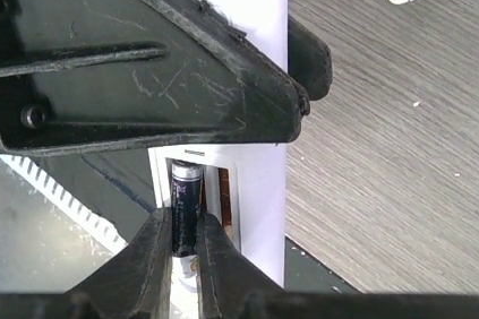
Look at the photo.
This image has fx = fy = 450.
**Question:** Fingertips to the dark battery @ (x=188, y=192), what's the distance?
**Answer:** 16 millimetres

